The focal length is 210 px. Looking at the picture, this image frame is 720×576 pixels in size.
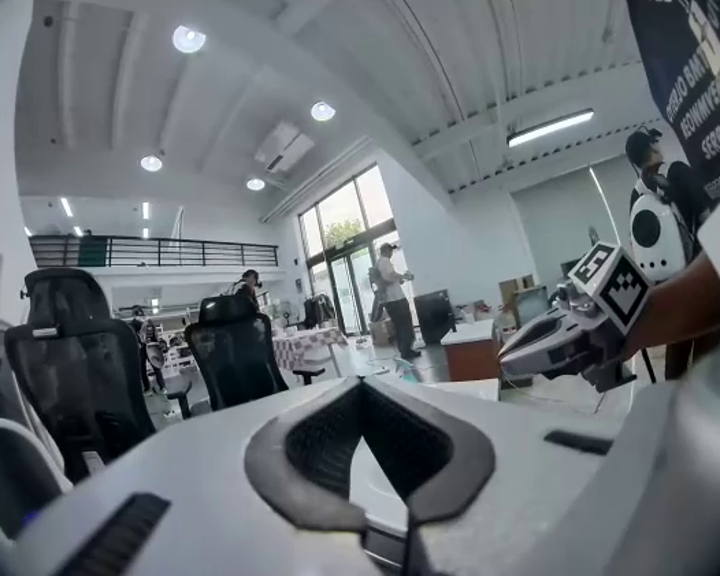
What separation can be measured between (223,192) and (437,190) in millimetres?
6534

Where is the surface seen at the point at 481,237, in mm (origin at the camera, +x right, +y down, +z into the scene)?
(2346, -959, 3610)

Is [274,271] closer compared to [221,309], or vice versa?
[221,309]

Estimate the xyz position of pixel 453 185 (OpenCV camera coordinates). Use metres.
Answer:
(1.793, -1.936, 3.477)

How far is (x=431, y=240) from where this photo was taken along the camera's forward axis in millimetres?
4135

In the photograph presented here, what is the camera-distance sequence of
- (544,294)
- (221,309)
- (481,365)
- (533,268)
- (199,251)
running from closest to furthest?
(221,309)
(481,365)
(544,294)
(533,268)
(199,251)

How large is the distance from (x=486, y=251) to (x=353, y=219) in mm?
3473

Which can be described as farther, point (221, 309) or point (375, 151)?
point (375, 151)

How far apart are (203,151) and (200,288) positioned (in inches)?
154.70

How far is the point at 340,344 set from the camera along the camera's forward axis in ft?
7.211

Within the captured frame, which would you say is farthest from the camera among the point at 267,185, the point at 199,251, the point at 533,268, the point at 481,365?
the point at 267,185

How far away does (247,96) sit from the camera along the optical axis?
304.9 centimetres

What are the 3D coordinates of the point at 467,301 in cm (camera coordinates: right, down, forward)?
(212.4, 28.7, 384.6)

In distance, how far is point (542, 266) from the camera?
10.078 ft

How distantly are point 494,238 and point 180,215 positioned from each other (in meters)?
8.309

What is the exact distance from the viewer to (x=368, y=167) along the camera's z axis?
5.075 m

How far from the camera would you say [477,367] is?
4.998 feet

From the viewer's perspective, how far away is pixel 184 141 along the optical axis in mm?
3642

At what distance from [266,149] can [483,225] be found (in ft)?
17.652

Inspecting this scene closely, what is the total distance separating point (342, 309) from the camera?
5960mm

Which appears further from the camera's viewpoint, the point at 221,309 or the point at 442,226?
the point at 442,226

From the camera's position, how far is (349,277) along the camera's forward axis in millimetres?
5737

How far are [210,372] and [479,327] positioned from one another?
211.0 cm
